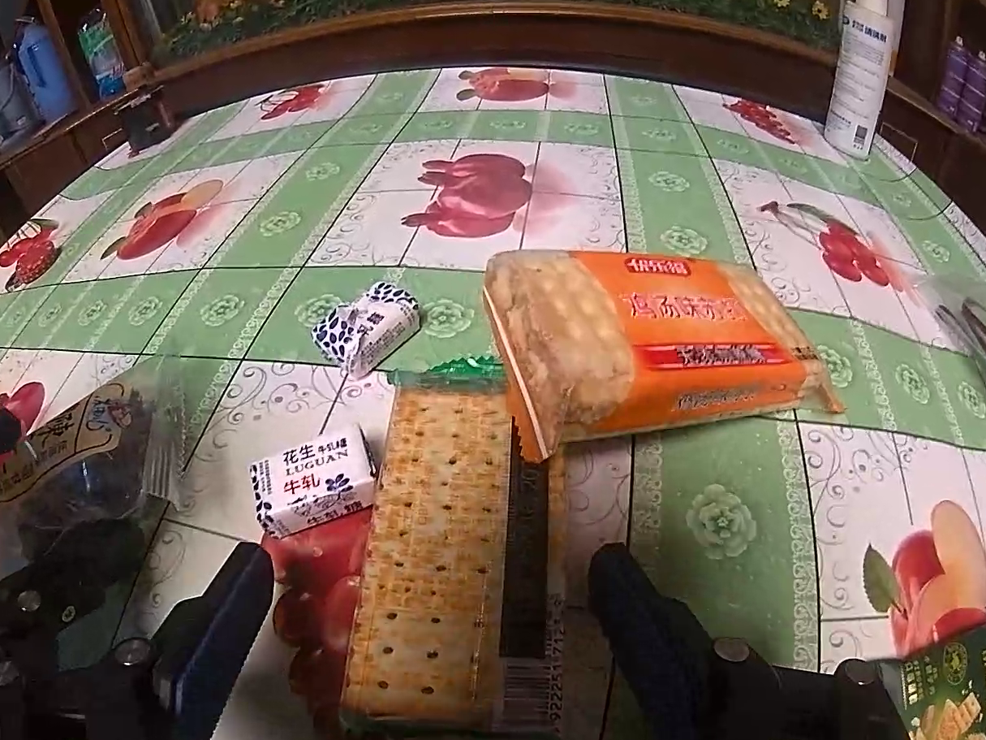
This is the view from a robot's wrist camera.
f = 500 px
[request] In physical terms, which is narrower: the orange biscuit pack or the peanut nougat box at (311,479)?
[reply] the peanut nougat box
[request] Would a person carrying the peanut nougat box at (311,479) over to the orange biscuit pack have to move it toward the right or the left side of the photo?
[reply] right
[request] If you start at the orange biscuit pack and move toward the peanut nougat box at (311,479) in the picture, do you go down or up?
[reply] down
